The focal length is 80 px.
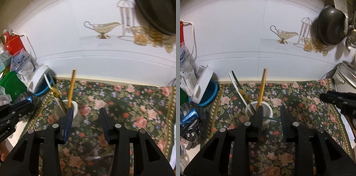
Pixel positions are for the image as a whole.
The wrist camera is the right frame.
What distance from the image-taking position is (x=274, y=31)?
289mm

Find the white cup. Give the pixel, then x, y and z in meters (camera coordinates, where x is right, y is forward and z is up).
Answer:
(268, 108), at (0.000, 0.283, -0.071)

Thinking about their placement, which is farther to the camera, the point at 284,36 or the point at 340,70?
the point at 340,70

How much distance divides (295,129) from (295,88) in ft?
1.451

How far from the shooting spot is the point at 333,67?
1.511 feet

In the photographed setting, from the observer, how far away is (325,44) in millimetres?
323

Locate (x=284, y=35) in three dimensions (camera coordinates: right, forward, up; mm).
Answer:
(70, 305, 231)

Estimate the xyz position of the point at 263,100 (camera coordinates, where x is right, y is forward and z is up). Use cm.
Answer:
(-2.0, 40.4, -6.4)

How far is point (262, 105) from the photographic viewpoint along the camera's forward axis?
292mm

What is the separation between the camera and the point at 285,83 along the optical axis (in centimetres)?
49.2

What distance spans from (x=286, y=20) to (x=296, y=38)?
0.330ft

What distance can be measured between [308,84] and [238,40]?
459mm

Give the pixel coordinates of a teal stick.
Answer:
[272,119]

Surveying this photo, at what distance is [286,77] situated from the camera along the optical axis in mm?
483

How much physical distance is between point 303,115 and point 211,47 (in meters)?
0.549

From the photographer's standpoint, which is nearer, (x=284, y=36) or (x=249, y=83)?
(x=284, y=36)

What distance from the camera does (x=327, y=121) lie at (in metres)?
0.337

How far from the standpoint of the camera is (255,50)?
0.344m
